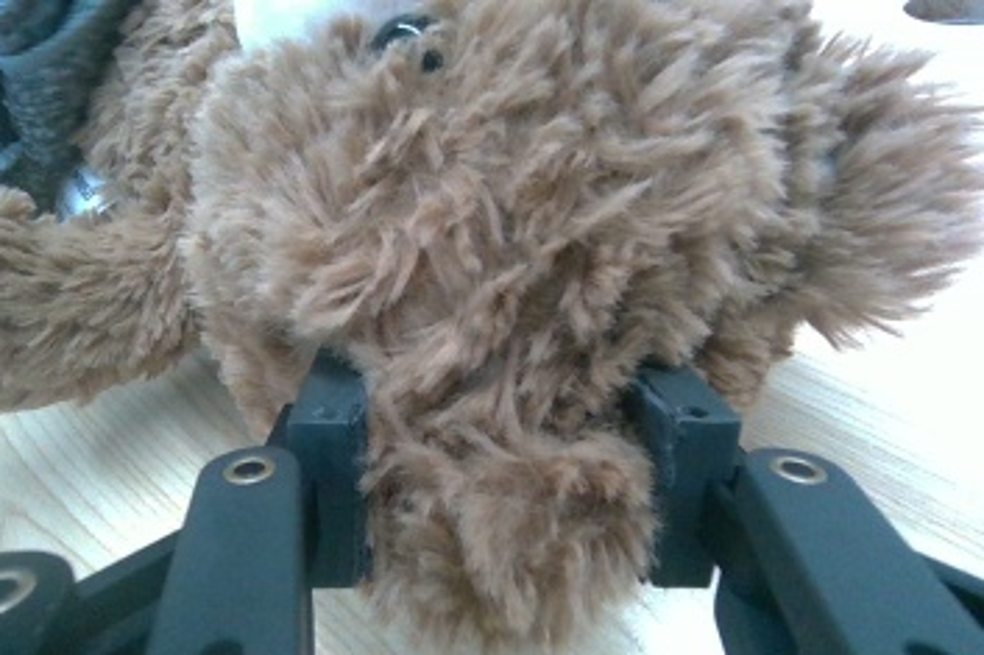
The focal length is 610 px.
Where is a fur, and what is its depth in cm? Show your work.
Pixel: (667, 179)
Opposite edges: (415, 40), (415, 625)
Size in the image = 625 - 40 = 585 px
True size ≈ 7.9 cm
Depth = focal length · true size / size in the image = 610 · 7.9 / 585 = 8.2 cm
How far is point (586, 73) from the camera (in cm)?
7.6
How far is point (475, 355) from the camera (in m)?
0.08
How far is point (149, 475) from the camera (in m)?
0.17
